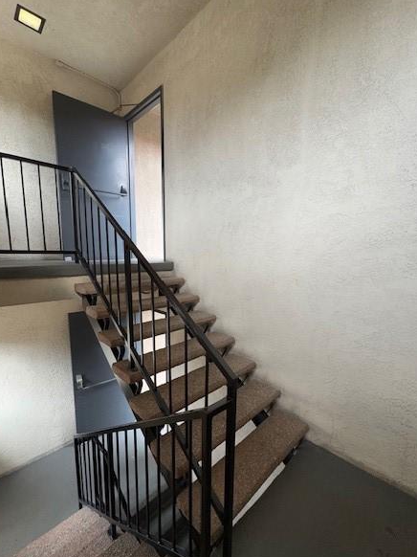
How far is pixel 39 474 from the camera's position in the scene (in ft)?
9.24

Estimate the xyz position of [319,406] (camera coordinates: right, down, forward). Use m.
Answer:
(0.78, 0.90, 1.74)

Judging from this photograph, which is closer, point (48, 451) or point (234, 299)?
point (234, 299)

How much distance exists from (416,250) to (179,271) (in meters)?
2.03

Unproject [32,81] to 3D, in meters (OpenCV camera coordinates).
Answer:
(-2.00, -2.22, 2.83)

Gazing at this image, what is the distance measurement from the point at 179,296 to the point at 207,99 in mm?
1879

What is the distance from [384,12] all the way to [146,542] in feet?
10.3

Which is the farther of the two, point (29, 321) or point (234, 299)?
point (29, 321)

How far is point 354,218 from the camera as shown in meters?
1.57

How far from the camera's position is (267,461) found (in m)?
1.46

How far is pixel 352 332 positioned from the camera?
161cm

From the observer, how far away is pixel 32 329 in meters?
2.95

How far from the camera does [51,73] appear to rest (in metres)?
2.96

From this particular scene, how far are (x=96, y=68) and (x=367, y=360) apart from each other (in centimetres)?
420

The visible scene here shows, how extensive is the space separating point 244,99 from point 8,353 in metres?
3.59

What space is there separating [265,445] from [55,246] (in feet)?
10.1

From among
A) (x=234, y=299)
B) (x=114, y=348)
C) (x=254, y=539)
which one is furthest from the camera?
(x=234, y=299)

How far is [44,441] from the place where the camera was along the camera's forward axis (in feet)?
9.96

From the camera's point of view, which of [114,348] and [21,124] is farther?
[21,124]

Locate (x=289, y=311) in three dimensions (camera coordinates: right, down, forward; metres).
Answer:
(0.61, 0.26, 1.89)

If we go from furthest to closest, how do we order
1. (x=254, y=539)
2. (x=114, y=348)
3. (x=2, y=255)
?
(x=2, y=255), (x=114, y=348), (x=254, y=539)

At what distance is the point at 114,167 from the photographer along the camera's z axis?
10.7 ft

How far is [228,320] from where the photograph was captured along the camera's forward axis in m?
2.30
